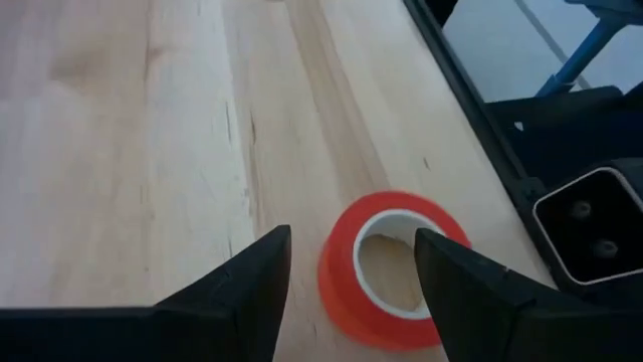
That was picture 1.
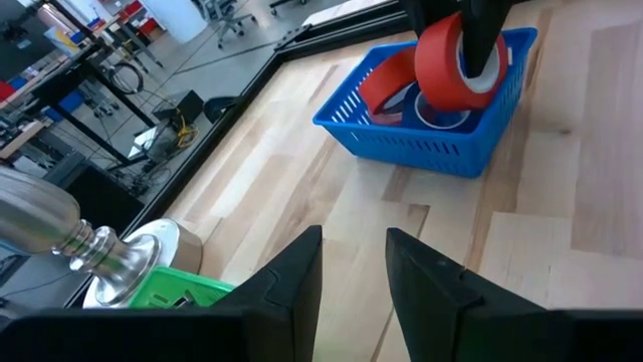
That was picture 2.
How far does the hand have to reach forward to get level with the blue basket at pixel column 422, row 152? 14.2 centimeters
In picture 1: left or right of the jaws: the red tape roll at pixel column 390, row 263 right
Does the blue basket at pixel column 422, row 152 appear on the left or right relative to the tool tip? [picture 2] right
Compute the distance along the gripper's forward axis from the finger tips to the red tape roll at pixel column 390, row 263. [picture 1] 3.5 centimeters
